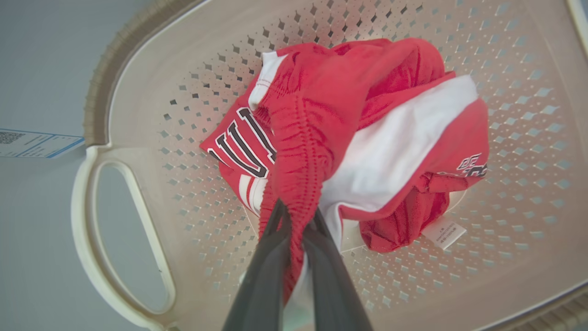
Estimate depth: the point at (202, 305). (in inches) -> It's roughly 6.2 inches from the lens.
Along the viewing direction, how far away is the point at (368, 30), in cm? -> Close to 18.5 centimeters.
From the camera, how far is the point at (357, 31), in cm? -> Looks like 18.8 centimeters.
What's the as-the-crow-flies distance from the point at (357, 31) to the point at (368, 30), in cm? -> Around 0.9 centimeters, point to point.
